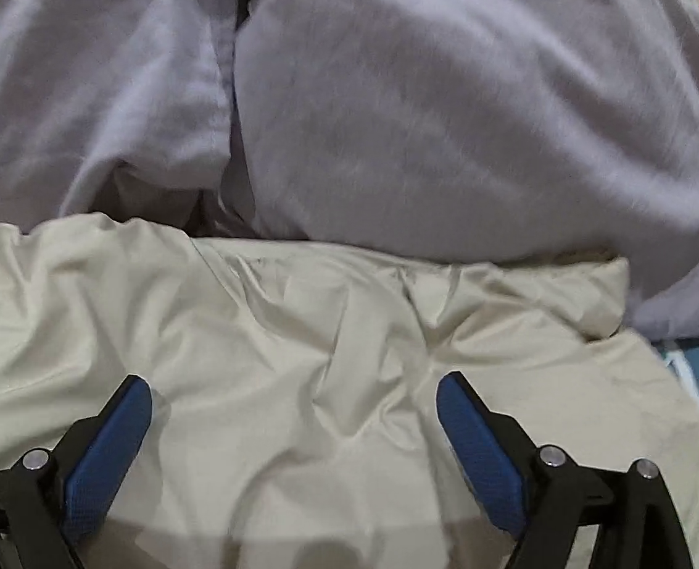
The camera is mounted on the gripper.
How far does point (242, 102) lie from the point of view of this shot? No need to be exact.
I'd estimate 0.17 metres.
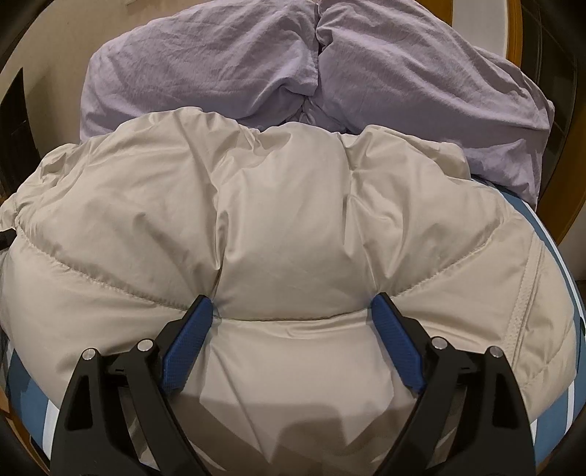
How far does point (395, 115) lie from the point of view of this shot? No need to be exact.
I'd estimate 0.30 metres.
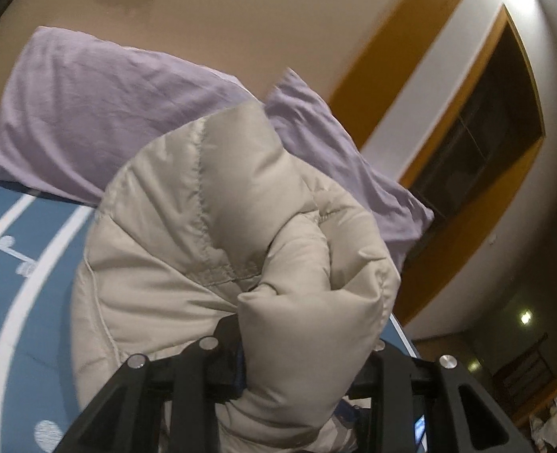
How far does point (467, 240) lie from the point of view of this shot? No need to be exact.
I'd estimate 1.23 metres.
